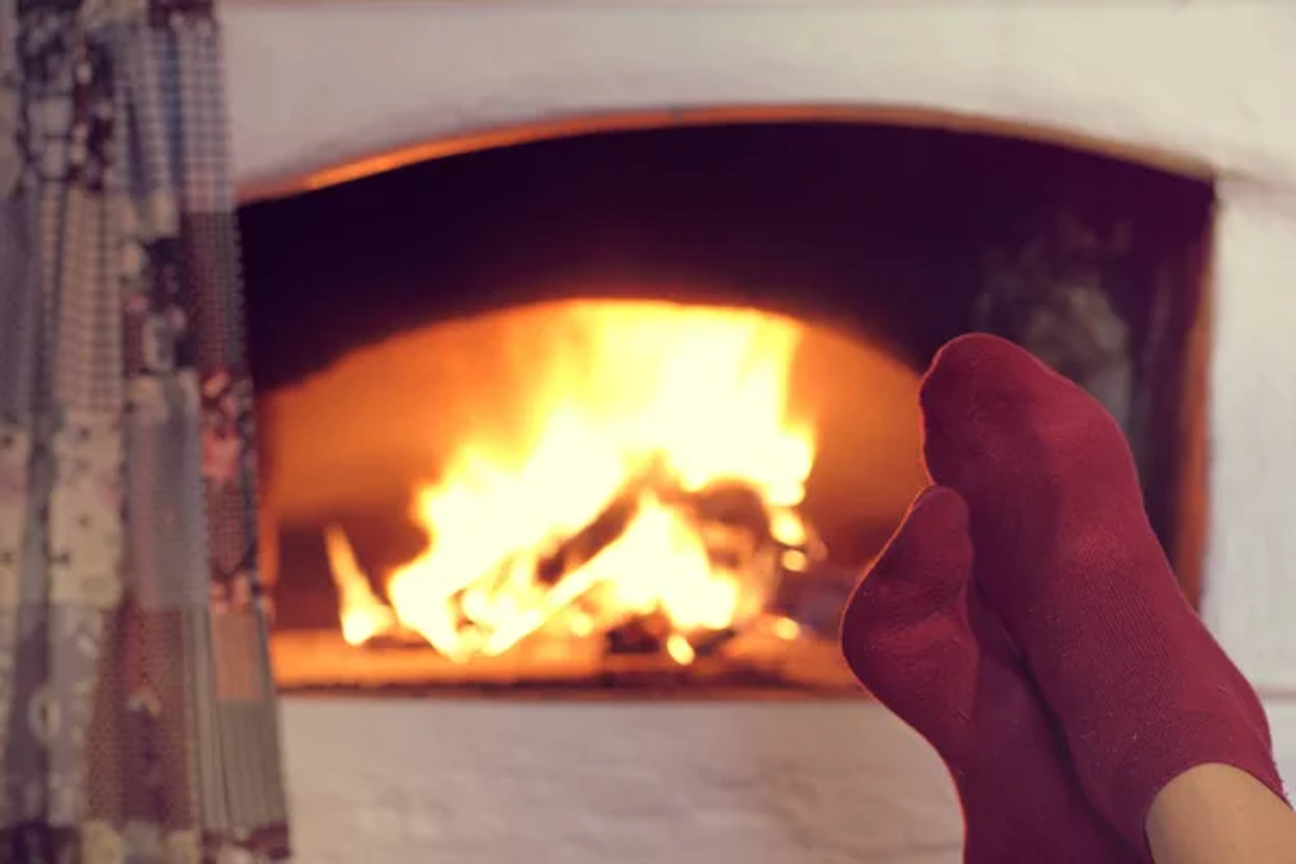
Of the red sock at pixel [1087, 582] and pixel [1191, 528], which sits deeper in the scene?
Pixel [1191, 528].
Quick one: depth of pixel [335, 314]? Write numbers in words.
One hundred two centimetres.
What is the distance between the camera and pixel [374, 655]? Write numbers in words.
One hundred three centimetres.
How far back from the lens is pixel [882, 279]? Write numbers in words.
One hundred centimetres.
Judging from the image, how far is the red sock at pixel [1087, 582] from pixel [882, 279]? Write numbers in words.
Twenty-two centimetres.
If you measured straight from pixel [335, 314] to pixel [374, 655] with a ruler, what would you get? Write numbers in words.
Eighteen centimetres.
